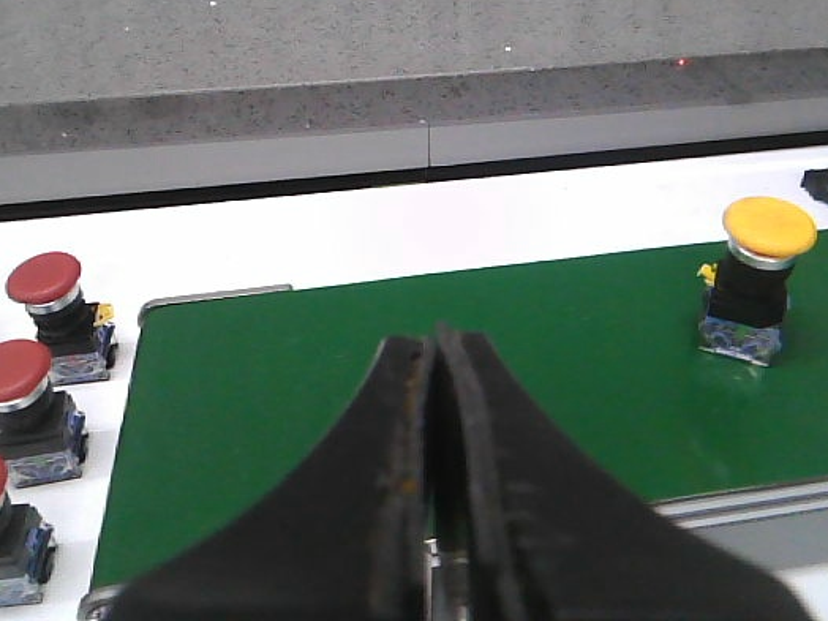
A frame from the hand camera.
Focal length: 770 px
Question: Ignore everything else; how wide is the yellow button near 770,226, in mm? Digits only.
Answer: 38

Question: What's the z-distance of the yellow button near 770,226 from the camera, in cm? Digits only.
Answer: 34.3

